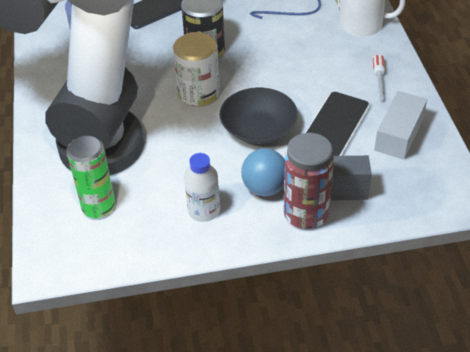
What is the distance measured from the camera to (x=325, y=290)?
2218 millimetres

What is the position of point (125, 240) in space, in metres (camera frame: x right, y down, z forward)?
(-0.165, 0.096, 1.196)

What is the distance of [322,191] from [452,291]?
1205 millimetres

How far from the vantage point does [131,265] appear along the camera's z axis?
1164mm

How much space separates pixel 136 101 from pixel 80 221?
0.910 feet

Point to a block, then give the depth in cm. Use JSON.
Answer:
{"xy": [400, 125], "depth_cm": 128.1}

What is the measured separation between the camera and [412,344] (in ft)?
6.88

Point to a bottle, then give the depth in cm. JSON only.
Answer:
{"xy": [202, 188], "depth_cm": 115.9}

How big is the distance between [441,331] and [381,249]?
1032mm

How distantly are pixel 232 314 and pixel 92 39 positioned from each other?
4.030ft

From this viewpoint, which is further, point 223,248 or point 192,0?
point 192,0

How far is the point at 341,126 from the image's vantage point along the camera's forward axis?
1336mm

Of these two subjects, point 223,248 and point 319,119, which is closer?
point 223,248

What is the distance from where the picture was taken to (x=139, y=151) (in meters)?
1.30

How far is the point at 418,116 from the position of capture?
1294mm

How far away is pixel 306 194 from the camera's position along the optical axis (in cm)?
113.6

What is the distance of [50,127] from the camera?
4.059 ft

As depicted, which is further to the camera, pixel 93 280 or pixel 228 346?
pixel 228 346

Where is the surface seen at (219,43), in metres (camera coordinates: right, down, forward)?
(-0.029, -0.241, 1.449)
